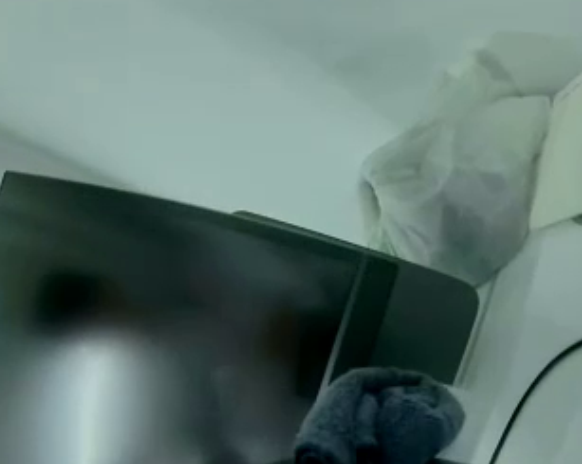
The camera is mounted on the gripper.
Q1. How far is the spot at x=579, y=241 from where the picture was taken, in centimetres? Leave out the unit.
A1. 12.2

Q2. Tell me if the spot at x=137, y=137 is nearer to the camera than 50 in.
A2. yes

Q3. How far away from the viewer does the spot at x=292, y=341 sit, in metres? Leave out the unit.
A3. 0.124

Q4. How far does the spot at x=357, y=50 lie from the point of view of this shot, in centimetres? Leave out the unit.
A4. 32.2

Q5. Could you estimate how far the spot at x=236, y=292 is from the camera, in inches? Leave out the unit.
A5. 5.3

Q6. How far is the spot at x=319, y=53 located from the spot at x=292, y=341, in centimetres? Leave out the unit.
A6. 36.3

